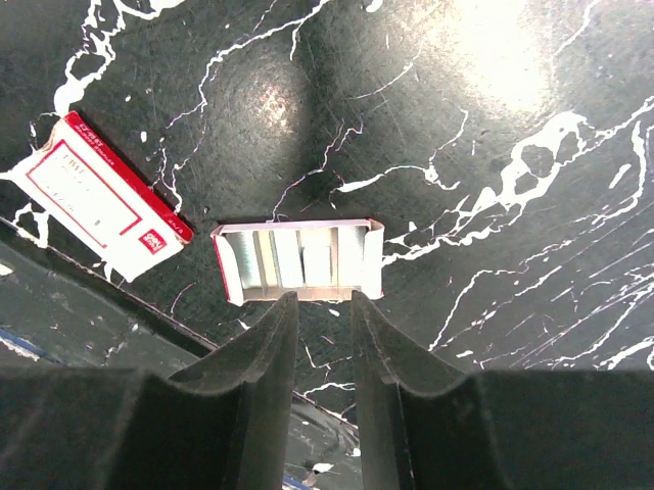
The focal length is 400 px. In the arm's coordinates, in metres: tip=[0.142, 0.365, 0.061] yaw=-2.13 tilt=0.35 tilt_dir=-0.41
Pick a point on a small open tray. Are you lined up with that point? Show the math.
Small open tray: pixel (374, 260)
Going straight down, the gripper lands at: (329, 245)
Offset right in the image ≈ 0.020 m
Offset up in the image ≈ -0.003 m
Image right, in the arm's axes = (cos(yaw), sin(yaw)) = (cos(-2.13), sin(-2.13)) = (-0.531, -0.848)
Image up, in the arm's axes = (-sin(yaw), cos(yaw)) = (0.848, -0.531)
Move = offset right × image right + offset up × image up = 0.020 × (-0.531, -0.848) + (-0.003) × (0.848, -0.531) = (-0.013, -0.015) m
New position = tip + move = (0.142, 0.365) + (-0.013, -0.015) = (0.129, 0.350) m
Length of the move = √((-0.013)² + (-0.015)²) = 0.01985 m
Lined up (within 0.02 m)? 0.01985 < 0.02, so yes
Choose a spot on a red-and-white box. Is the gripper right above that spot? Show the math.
Red-and-white box: pixel (97, 199)
Going straight down, the gripper lands at: (329, 245)
Offset right in the image ≈ -0.098 m
Offset up in the image ≈ 0.026 m
Image right, in the arm's axes = (cos(yaw), sin(yaw)) = (cos(-2.13), sin(-2.13)) = (-0.531, -0.848)
Image up, in the arm's axes = (-sin(yaw), cos(yaw)) = (0.848, -0.531)
Move = offset right × image right + offset up × image up = -0.098 × (-0.531, -0.848) + 0.026 × (0.848, -0.531) = (0.074, 0.069) m
New position = tip + move = (0.142, 0.365) + (0.074, 0.069) = (0.216, 0.434) m
Length of the move = √(0.074² + 0.069²) = 0.101 m
Lined up (within 0.02 m)? 0.101 ≥ 0.02, so no
